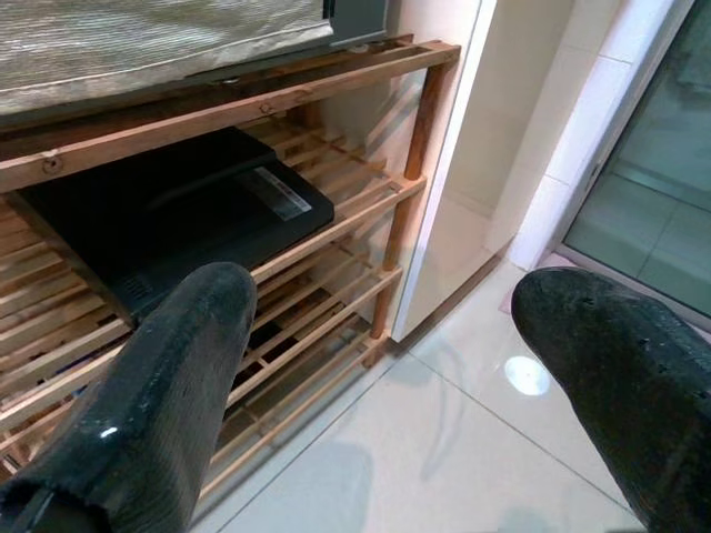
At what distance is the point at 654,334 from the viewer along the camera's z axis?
0.216 feet

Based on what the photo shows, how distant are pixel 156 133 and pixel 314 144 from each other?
0.46 metres

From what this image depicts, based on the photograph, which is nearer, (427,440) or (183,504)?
(183,504)

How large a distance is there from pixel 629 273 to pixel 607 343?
1448 millimetres

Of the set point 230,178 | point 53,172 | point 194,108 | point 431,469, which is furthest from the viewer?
point 431,469

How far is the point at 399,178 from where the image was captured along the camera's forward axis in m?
0.66

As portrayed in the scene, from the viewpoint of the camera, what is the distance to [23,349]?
39.7 cm

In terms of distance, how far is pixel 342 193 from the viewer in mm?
671

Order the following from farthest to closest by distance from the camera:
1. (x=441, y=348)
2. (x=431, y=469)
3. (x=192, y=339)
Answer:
(x=441, y=348) → (x=431, y=469) → (x=192, y=339)

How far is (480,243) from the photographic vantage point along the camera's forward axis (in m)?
0.98

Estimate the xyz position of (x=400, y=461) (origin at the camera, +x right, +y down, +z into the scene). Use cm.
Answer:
(8.1, 36.2, 81.4)

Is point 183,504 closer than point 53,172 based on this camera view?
Yes

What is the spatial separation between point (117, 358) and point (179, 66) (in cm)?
28.7

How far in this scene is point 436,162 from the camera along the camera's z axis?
0.65 metres

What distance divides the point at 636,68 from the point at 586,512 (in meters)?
0.85

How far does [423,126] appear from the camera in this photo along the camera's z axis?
60.9cm

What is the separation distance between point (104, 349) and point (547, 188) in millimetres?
1009

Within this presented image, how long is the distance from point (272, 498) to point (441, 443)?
1.049 feet

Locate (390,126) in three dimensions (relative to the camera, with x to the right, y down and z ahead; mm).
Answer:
(50, -197, 657)

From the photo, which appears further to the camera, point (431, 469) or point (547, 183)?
point (547, 183)

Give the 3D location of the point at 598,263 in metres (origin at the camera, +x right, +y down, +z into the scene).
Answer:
(0.700, 0.008, 1.299)

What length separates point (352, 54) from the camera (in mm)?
455

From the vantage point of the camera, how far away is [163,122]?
1.003 ft
